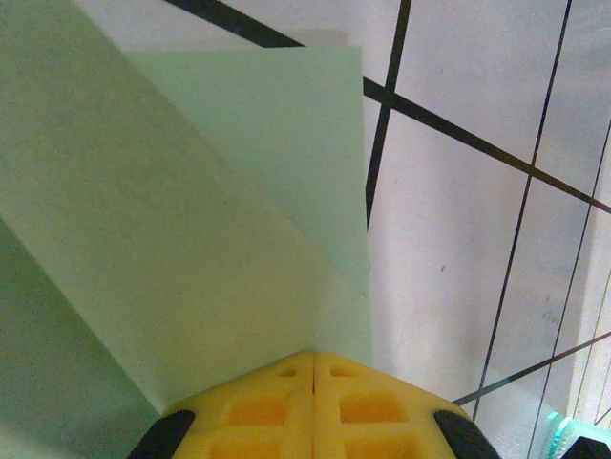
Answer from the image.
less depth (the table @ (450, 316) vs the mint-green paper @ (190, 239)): the mint-green paper
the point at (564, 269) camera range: 0.21 m
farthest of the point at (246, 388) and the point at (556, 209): the point at (556, 209)
